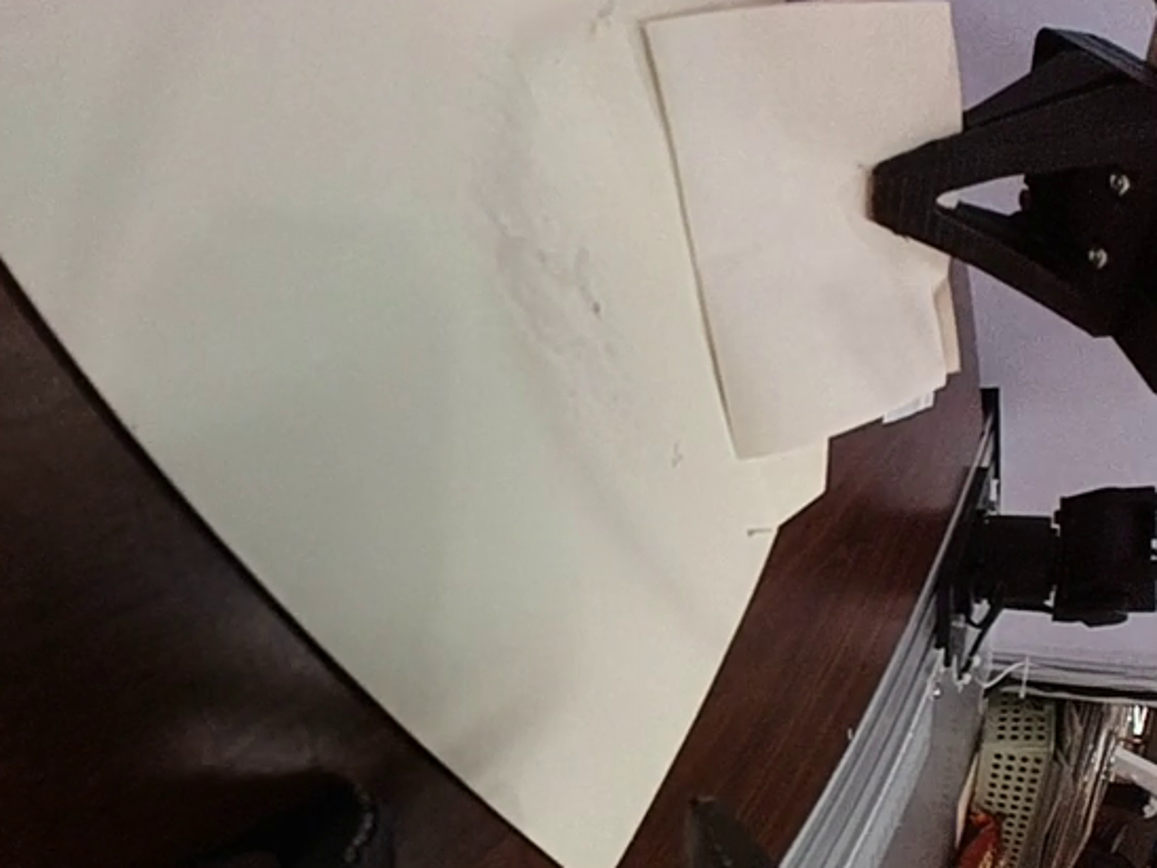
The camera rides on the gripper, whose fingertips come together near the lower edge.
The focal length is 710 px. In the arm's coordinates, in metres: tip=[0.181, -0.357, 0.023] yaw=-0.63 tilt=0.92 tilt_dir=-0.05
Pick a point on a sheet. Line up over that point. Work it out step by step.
Sheet: pixel (794, 96)
Spot straight below the gripper: (451, 795)
Gap right in the picture ≈ 0.064 m
Gap up in the picture ≈ 0.133 m
Picture right, in the arm's axes = (cos(yaw), sin(yaw)) = (cos(-0.63), sin(-0.63)) = (0.808, -0.589)
Picture up, in the arm's axes = (-sin(yaw), cos(yaw)) = (0.589, 0.808)
Move = gap right × picture right + gap up × picture up = 0.064 × (0.808, -0.589) + 0.133 × (0.589, 0.808) = (0.130, 0.070) m
Goal = tip + move = (0.181, -0.357) + (0.130, 0.070) = (0.311, -0.287) m
Length of the move = √(0.130² + 0.070²) = 0.148 m
Lined up before moving (within 0.02 m)? 0.148 ≥ 0.02, so no
